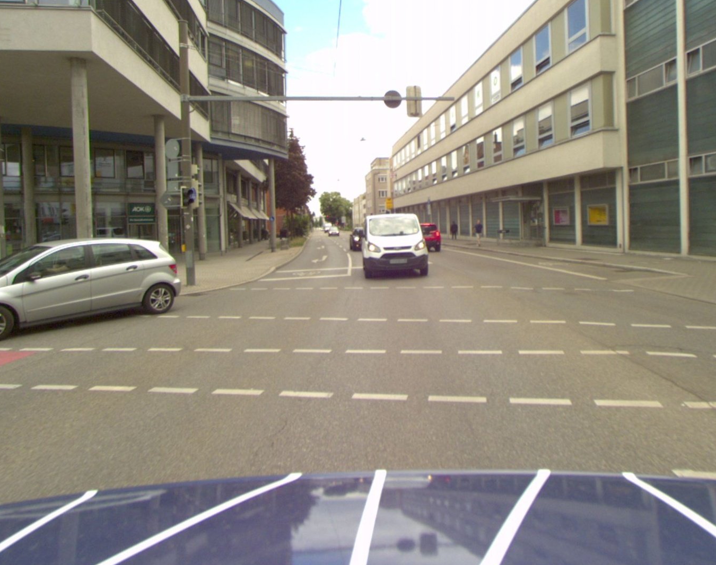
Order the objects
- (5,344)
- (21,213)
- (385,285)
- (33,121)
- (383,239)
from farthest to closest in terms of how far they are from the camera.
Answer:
1. (21,213)
2. (33,121)
3. (383,239)
4. (385,285)
5. (5,344)

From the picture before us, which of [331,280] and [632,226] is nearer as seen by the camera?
[331,280]

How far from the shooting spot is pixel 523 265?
18.4m

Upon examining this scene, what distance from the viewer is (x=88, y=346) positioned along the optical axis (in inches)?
321

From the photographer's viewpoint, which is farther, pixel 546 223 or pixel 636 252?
pixel 546 223

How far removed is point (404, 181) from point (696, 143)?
5212 centimetres

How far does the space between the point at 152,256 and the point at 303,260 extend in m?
15.7

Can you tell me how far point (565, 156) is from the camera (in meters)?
22.1

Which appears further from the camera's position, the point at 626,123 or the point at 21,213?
the point at 21,213

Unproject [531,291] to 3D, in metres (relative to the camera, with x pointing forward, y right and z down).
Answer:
(11.54, 4.21, 0.20)

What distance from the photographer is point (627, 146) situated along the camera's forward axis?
18.9 m

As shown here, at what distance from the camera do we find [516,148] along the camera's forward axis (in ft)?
94.4

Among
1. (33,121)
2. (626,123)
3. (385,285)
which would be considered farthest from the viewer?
(33,121)

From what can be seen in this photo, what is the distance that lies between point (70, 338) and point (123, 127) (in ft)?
60.0

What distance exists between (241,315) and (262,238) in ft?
165

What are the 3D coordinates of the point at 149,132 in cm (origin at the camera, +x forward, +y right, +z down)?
(2477, -1069, -779)

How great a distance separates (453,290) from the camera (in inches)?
482

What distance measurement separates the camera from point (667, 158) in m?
17.0

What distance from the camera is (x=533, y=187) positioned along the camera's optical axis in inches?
1153

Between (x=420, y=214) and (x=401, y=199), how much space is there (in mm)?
9662

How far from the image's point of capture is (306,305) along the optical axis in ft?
36.1

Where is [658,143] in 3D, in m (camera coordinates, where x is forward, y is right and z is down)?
(17.12, 11.35, -5.20)

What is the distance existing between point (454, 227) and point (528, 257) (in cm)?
1959
